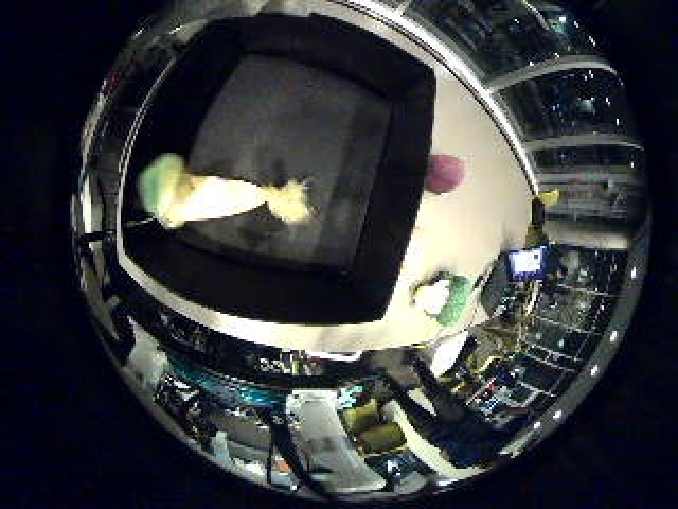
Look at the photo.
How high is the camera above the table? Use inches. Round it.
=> 11
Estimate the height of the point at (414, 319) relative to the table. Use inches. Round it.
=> 0
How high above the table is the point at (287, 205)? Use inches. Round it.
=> 1
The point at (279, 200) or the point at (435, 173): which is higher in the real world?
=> point at (435, 173)
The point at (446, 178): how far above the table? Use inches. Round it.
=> 3
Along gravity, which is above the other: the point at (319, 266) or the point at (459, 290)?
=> point at (459, 290)
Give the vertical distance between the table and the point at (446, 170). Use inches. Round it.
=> 3
